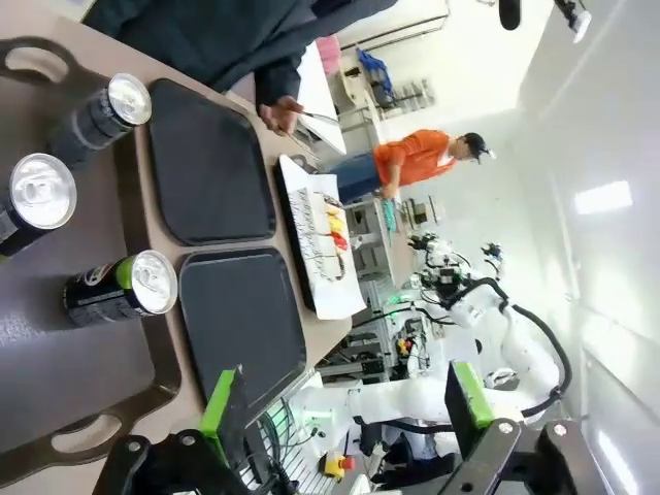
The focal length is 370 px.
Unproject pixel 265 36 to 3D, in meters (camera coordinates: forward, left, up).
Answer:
(0.626, 0.122, 0.412)

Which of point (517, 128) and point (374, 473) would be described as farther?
point (517, 128)

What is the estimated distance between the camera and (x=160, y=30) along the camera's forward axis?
21.08 inches

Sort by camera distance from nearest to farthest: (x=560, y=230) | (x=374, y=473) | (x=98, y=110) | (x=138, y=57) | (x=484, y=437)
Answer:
(x=484, y=437) → (x=98, y=110) → (x=138, y=57) → (x=374, y=473) → (x=560, y=230)

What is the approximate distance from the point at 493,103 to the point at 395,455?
435.5 cm

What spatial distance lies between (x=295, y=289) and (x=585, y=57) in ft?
12.73

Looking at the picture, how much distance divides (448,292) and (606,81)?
10.584ft

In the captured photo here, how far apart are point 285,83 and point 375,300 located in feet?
8.17

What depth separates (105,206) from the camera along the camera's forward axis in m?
0.37

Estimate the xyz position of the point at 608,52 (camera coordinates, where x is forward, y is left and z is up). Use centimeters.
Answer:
(239.1, -258.3, 185.6)

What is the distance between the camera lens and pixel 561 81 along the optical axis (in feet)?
11.01

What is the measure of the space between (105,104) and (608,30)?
3.88m

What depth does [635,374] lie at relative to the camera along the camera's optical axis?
277.0 centimetres

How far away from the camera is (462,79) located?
14.127ft

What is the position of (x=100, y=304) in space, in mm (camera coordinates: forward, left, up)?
(266, 188, -43)

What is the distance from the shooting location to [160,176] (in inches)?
18.47

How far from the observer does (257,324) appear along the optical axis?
0.62 meters

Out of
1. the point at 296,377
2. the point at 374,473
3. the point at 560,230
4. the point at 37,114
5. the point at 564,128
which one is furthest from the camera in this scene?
the point at 560,230

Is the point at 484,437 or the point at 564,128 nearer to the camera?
the point at 484,437

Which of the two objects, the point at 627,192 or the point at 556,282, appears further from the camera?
the point at 556,282

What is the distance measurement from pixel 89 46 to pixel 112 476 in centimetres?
49.8

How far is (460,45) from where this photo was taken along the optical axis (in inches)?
158.05

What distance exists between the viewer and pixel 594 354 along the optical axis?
3.62 meters
